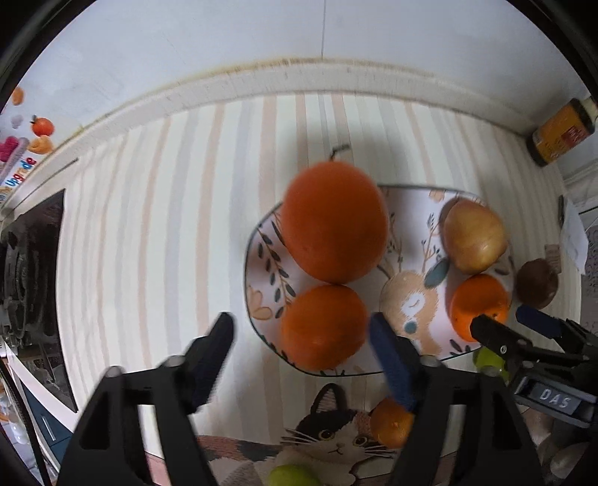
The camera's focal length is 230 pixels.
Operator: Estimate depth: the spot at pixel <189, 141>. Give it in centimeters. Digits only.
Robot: 22.8
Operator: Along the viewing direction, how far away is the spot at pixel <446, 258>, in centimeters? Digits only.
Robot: 19.3
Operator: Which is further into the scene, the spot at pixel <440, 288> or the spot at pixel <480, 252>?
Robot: spot at pixel <440, 288>
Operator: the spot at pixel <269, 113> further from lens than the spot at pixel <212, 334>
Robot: Yes
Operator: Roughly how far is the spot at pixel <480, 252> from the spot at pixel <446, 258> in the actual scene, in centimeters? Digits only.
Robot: 5.0
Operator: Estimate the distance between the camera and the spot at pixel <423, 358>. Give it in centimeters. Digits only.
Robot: 6.8
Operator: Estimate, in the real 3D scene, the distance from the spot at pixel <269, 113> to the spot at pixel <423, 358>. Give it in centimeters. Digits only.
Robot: 27.1
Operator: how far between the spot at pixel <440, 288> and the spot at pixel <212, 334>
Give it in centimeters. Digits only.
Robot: 20.0
